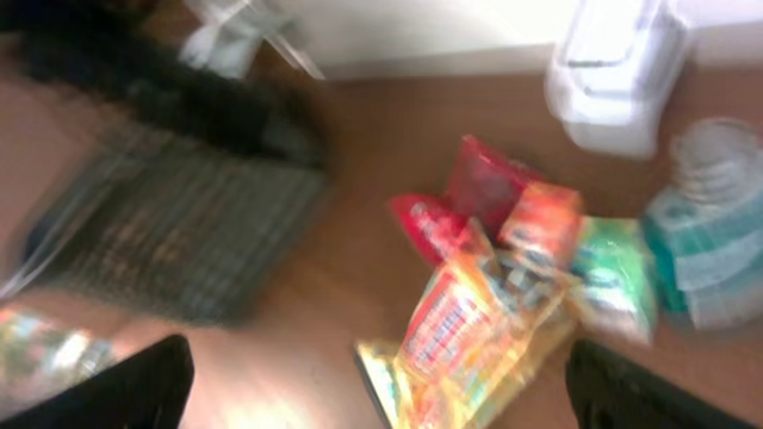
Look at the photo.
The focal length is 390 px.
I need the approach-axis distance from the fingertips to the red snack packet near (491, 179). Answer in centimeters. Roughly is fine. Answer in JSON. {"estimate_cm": 34}
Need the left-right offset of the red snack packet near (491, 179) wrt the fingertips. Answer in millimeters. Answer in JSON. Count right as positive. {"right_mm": 125}
